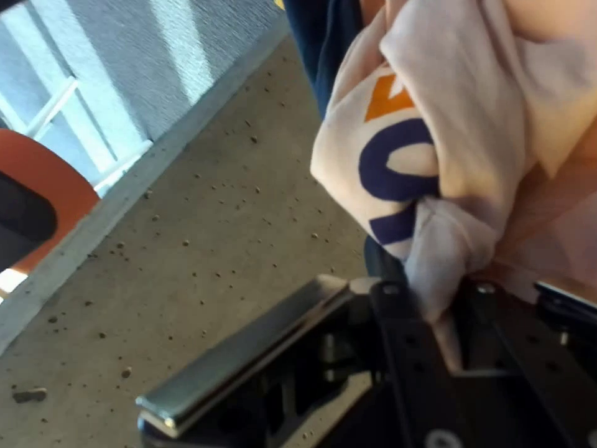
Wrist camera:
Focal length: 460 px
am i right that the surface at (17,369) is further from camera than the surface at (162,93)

no

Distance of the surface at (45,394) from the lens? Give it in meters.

0.27

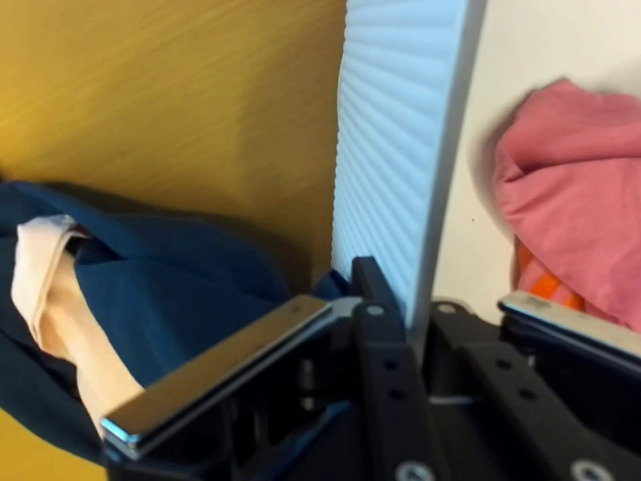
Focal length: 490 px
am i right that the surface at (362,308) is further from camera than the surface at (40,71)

no

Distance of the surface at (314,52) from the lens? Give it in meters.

0.28

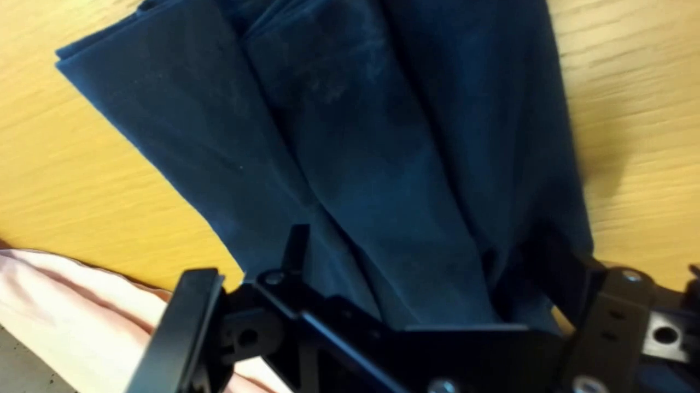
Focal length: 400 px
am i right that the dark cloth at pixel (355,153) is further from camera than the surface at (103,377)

no

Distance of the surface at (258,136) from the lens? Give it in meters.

0.15

